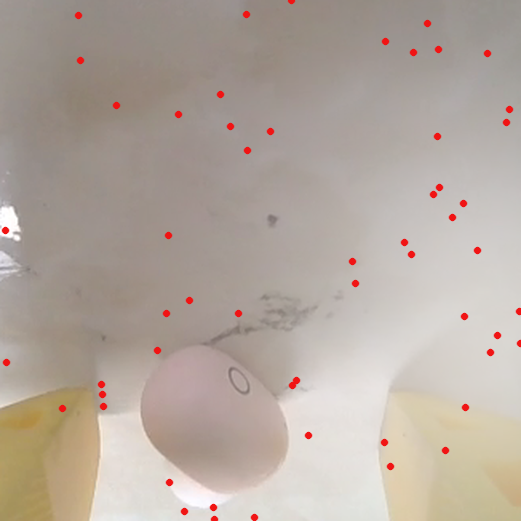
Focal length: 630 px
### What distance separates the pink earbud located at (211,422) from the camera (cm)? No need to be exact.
about 8 centimeters

